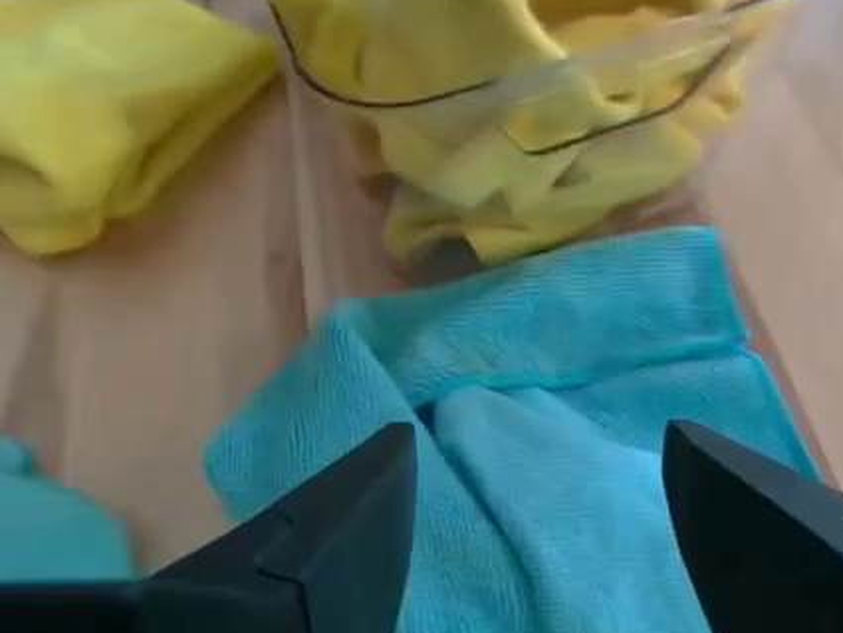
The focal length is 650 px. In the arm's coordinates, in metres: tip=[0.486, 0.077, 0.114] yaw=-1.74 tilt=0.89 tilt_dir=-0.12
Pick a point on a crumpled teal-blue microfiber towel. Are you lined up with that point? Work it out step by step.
Crumpled teal-blue microfiber towel: pixel (558, 417)
Where the gripper would land if lowered straight down: (544, 552)
Offset right in the image ≈ 0.006 m
Offset up in the image ≈ 0.043 m
Image right, in the arm's axes = (cos(yaw), sin(yaw)) = (cos(-1.74), sin(-1.74)) = (-0.168, -0.986)
Image up, in the arm's axes = (-sin(yaw), cos(yaw)) = (0.986, -0.168)
Move = offset right × image right + offset up × image up = 0.006 × (-0.168, -0.986) + 0.043 × (0.986, -0.168) = (0.041, -0.013) m
Target = tip + move = (0.486, 0.077) + (0.041, -0.013) = (0.527, 0.064) m
Length of the move = √(0.041² + (-0.013)²) = 0.043 m
Lined up (within 0.02 m)? 0.043 ≥ 0.02, so no
